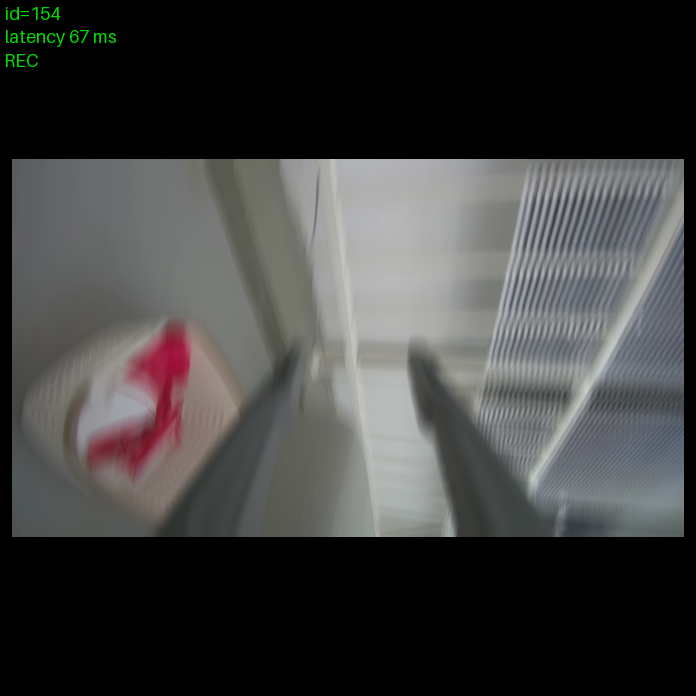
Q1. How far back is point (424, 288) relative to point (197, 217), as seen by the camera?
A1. roughly 47.8 cm

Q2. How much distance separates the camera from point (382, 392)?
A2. roughly 131.0 cm

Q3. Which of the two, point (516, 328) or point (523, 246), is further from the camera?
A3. point (516, 328)

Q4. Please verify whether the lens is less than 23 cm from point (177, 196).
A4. nope

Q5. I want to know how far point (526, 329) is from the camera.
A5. roughly 84.1 cm

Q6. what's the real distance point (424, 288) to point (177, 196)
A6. roughly 84.0 cm

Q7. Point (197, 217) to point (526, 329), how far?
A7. roughly 99.6 cm

